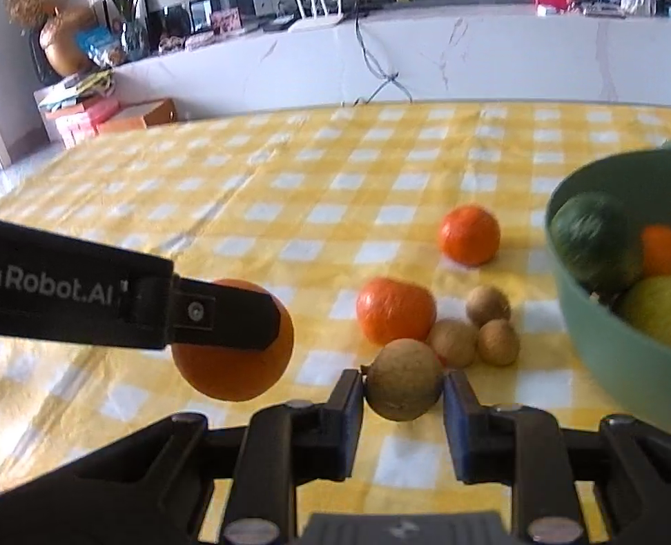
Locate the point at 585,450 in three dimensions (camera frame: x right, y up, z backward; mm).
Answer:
(45, -33, -83)

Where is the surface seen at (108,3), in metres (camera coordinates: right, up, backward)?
(-1.177, 1.310, -2.148)

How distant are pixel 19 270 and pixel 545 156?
1.569ft

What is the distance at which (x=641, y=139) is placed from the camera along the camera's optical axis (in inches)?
18.14

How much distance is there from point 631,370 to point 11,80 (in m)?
3.15

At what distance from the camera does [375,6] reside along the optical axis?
1848 mm

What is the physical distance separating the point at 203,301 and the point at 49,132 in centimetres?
298.9

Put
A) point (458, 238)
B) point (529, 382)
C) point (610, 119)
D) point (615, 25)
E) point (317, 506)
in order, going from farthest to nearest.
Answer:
point (615, 25), point (610, 119), point (458, 238), point (529, 382), point (317, 506)

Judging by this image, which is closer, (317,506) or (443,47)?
(317,506)

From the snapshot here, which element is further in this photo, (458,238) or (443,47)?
(443,47)

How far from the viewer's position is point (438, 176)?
1.532 ft

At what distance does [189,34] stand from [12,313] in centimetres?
248.3

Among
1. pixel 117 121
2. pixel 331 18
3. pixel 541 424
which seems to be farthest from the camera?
pixel 117 121

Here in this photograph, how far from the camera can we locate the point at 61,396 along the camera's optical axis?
0.33 metres

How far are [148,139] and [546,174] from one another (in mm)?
576

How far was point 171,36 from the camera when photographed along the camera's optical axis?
88.30 inches

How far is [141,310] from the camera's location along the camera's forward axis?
0.10m

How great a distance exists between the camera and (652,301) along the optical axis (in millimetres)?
212

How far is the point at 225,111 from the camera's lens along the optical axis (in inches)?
81.76

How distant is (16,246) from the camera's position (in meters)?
0.08

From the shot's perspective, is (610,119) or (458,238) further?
(610,119)

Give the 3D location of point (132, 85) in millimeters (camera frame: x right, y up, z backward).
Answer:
(-951, 840, -2140)

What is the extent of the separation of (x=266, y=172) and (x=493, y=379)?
14.07 inches
